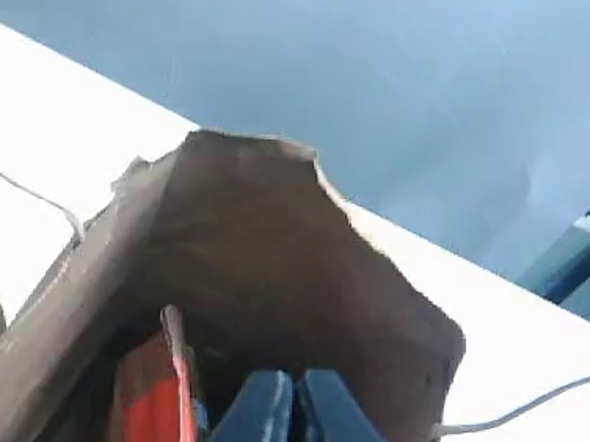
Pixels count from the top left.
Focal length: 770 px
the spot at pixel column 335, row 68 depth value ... 40.2 inches
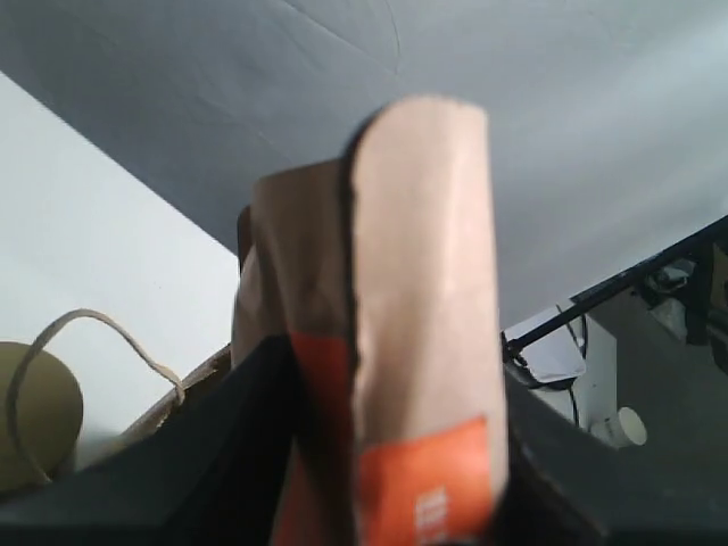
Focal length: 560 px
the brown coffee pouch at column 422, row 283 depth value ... 3.0 inches
